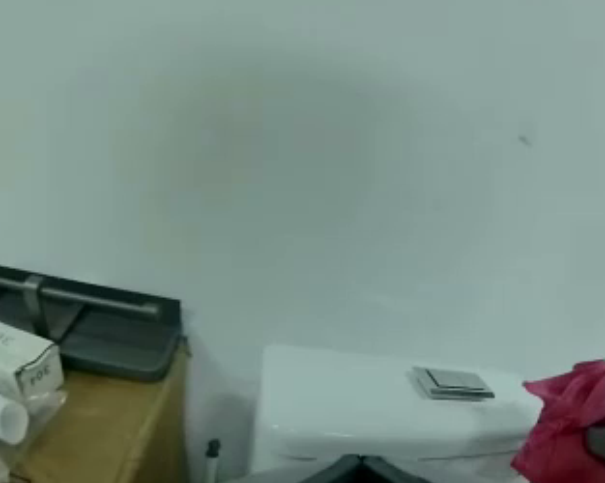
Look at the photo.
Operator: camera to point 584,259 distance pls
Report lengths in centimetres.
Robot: 39.7
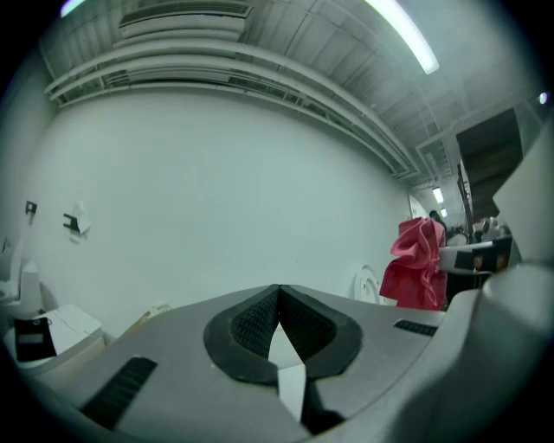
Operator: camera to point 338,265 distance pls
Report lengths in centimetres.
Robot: 105.5
